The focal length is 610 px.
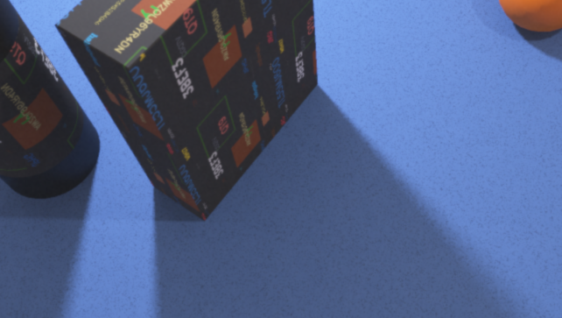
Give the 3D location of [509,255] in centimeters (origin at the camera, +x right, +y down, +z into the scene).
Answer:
(17.4, 7.3, 45.9)

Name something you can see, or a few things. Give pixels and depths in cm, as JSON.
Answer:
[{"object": "box", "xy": [198, 62], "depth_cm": 36.9}]

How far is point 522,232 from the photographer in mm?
467

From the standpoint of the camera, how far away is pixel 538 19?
51.9 centimetres

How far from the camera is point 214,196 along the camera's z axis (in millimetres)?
486

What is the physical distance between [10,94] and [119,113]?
7.8 cm

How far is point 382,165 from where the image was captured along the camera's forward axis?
19.89 inches

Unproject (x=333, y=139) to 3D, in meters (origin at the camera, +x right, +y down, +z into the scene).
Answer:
(0.046, -0.017, 0.521)

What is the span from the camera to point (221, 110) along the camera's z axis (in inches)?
16.70

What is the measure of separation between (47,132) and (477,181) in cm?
33.8

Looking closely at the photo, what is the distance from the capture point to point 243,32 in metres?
0.396

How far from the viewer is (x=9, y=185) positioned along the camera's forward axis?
0.509m

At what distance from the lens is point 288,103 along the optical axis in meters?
0.516

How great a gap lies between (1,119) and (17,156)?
0.045 meters
